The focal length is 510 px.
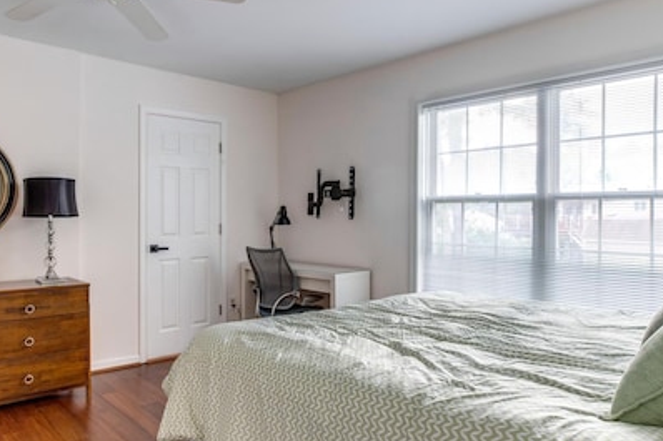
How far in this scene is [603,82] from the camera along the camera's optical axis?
3.13 m

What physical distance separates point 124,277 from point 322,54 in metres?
2.35

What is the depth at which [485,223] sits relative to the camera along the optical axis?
3662 millimetres

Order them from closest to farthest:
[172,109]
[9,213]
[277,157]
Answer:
[9,213] < [172,109] < [277,157]

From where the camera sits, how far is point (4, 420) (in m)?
2.83

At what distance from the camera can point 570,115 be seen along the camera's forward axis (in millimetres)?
3276

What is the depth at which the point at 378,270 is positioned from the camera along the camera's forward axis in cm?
423

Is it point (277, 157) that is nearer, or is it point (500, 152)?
point (500, 152)

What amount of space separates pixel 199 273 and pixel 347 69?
2.21 meters

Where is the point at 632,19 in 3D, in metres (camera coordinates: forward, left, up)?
(2.98, -1.64, 1.12)

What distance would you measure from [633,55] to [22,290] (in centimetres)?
378

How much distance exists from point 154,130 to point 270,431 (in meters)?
3.17

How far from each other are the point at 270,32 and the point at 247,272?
2225 millimetres

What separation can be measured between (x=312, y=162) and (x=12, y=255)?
8.54 feet

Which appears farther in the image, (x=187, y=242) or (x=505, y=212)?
(x=187, y=242)

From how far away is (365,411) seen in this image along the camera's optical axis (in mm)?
1407

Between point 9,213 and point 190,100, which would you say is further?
point 190,100

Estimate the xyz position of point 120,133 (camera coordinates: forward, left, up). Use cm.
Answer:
(390, 170, 70)

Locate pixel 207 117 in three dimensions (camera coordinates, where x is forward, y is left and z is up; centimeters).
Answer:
(448, 113, 94)

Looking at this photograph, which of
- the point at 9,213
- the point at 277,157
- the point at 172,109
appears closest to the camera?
the point at 9,213

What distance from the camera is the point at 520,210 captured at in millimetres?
3496

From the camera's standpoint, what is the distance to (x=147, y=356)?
410 cm

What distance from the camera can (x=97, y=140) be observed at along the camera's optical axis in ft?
12.4
